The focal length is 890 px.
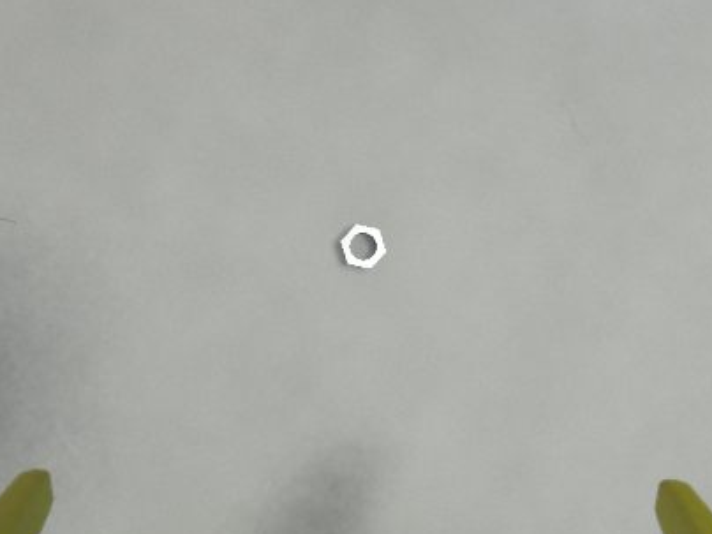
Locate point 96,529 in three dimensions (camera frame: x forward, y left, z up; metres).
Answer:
(0.211, 0.061, -0.061)

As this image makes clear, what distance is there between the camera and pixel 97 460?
21.1cm

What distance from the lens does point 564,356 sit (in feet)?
0.736

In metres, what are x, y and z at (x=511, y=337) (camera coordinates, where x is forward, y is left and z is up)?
(0.223, -0.039, -0.018)

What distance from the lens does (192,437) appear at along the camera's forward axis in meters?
0.214

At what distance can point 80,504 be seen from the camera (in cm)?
21.0

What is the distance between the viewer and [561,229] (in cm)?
22.6

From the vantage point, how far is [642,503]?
0.224 metres

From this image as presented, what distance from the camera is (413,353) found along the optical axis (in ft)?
0.724

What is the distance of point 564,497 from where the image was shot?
0.730 feet

